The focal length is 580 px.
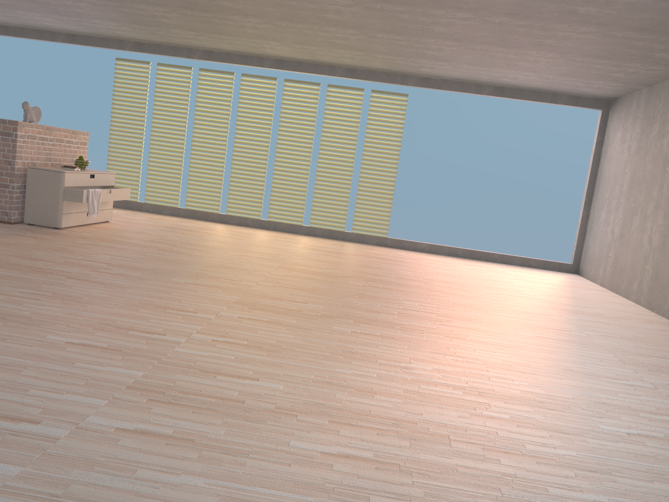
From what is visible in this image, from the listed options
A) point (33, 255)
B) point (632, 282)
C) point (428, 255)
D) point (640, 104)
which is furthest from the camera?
point (428, 255)

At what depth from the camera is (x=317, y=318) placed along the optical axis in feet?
12.7

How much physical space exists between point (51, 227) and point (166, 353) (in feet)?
13.2

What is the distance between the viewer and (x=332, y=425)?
2257 mm

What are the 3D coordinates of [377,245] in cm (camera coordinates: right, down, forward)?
(64, -8, 857)

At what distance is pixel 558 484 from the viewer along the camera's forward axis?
6.68 ft

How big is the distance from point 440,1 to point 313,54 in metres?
3.15

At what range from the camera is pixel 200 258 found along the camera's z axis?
5.51 m

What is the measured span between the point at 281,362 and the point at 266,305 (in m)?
1.16

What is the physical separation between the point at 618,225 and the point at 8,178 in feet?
22.9

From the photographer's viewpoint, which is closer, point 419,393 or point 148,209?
point 419,393

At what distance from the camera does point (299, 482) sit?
1820mm

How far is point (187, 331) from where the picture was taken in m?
3.19

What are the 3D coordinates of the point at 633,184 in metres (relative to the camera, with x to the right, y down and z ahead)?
(3.56, -0.80, 6.90)

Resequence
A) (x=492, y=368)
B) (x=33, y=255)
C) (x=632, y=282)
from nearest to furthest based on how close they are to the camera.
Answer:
1. (x=492, y=368)
2. (x=33, y=255)
3. (x=632, y=282)

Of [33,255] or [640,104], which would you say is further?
[640,104]

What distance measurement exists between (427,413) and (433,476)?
0.55m

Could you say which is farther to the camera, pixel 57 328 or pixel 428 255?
pixel 428 255

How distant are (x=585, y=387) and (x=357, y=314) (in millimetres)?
1579

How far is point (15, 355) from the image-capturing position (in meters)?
2.53

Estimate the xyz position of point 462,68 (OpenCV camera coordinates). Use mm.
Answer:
(1614, -2288, 7285)

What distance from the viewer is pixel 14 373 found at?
234 centimetres

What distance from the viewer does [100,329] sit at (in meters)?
3.04
